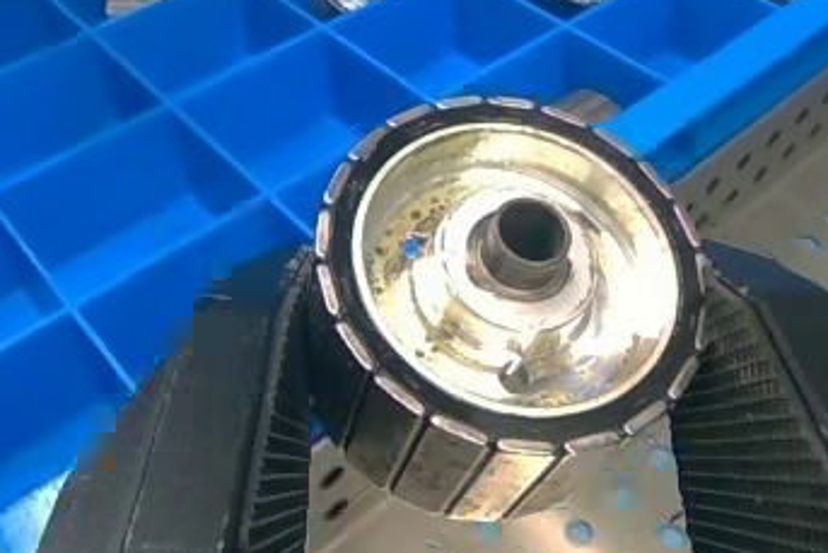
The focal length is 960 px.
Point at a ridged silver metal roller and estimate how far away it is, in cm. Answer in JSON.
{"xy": [512, 271], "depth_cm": 8.3}
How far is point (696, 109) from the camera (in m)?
0.251
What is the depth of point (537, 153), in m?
0.096
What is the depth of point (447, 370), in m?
0.081
